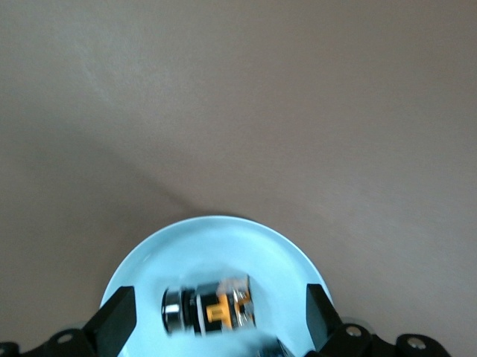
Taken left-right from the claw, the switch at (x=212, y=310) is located 11 millimeters to the left.
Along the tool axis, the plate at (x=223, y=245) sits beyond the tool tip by 76 millimeters.
